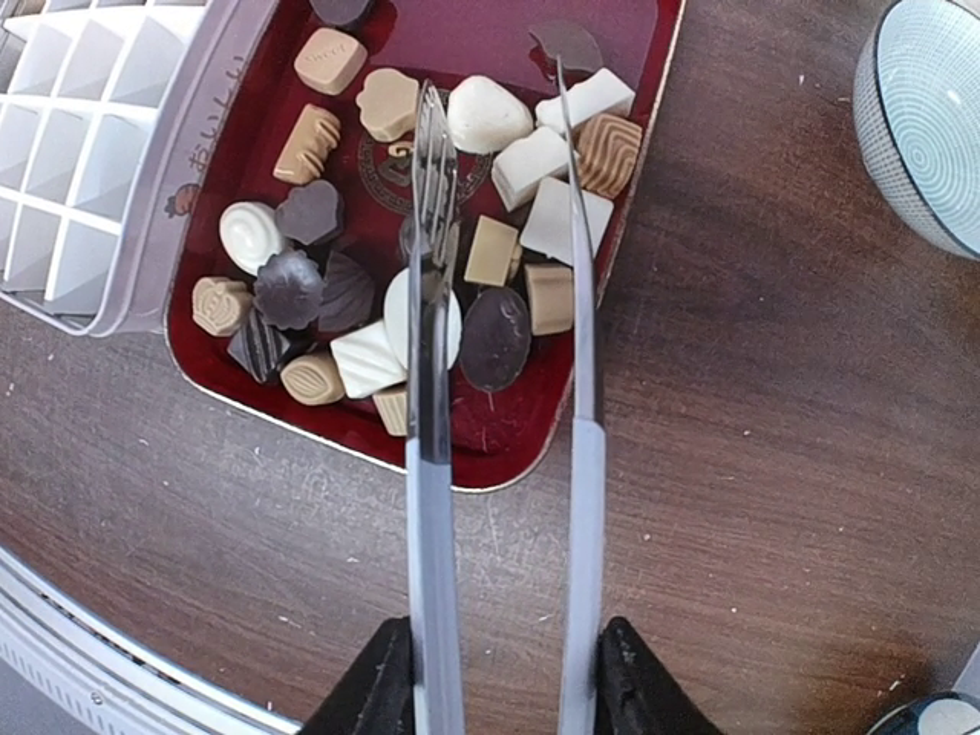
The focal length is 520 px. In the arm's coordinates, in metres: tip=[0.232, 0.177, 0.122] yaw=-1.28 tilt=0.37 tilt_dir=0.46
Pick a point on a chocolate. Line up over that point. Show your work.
Chocolate: pixel (495, 352)
Spot straight below the gripper: (523, 484)
Offset right in the image ~ -0.009 m
Offset up in the image ~ 0.054 m
Image right, in the arm's axes = (cos(yaw), sin(yaw)) = (cos(-1.28), sin(-1.28)) = (0.287, -0.958)
Image up, in the arm's axes = (-sin(yaw), cos(yaw)) = (0.958, 0.287)
Move = offset right * image right + offset up * image up = -0.009 * (0.287, -0.958) + 0.054 * (0.958, 0.287) = (0.049, 0.024) m
Target = tip + move = (0.232, 0.177) + (0.049, 0.024) = (0.281, 0.201) m
Length of the move = sqrt(0.049**2 + 0.024**2) = 0.055 m
Lined up before the move (within 0.02 m)? 0.055 >= 0.02, so no
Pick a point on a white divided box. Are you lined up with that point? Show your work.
White divided box: pixel (100, 60)
Spot straight below the gripper: (523, 484)
Offset right in the image ~ -0.194 m
Offset up in the image ~ 0.200 m
Image right, in the arm's axes = (cos(yaw), sin(yaw)) = (cos(-1.28), sin(-1.28)) = (0.287, -0.958)
Image up, in the arm's axes = (-sin(yaw), cos(yaw)) = (0.958, 0.287)
Move = offset right * image right + offset up * image up = -0.194 * (0.287, -0.958) + 0.200 * (0.958, 0.287) = (0.136, 0.243) m
Target = tip + move = (0.232, 0.177) + (0.136, 0.243) = (0.368, 0.420) m
Length of the move = sqrt(0.136**2 + 0.243**2) = 0.278 m
Lined up (within 0.02 m)? 0.278 >= 0.02, so no
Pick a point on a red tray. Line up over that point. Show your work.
Red tray: pixel (447, 42)
Spot straight below the gripper: (523, 484)
Offset right in the image ~ -0.027 m
Offset up in the image ~ 0.186 m
Image right, in the arm's axes = (cos(yaw), sin(yaw)) = (cos(-1.28), sin(-1.28)) = (0.287, -0.958)
Image up, in the arm's axes = (-sin(yaw), cos(yaw)) = (0.958, 0.287)
Move = offset right * image right + offset up * image up = -0.027 * (0.287, -0.958) + 0.186 * (0.958, 0.287) = (0.170, 0.079) m
Target = tip + move = (0.232, 0.177) + (0.170, 0.079) = (0.402, 0.256) m
Length of the move = sqrt(0.170**2 + 0.079**2) = 0.187 m
Lined up before the move (within 0.02 m)? 0.187 >= 0.02, so no
